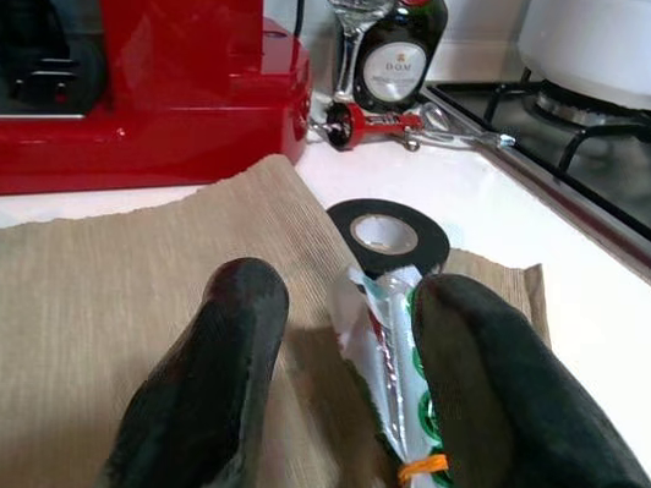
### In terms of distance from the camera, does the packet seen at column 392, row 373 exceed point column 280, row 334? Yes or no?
yes

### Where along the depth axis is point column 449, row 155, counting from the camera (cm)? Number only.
42.2

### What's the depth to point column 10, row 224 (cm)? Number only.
27.8

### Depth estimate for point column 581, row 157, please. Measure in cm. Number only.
42.2

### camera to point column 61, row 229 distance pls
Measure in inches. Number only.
10.7

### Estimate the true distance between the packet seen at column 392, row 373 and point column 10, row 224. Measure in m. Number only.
0.243

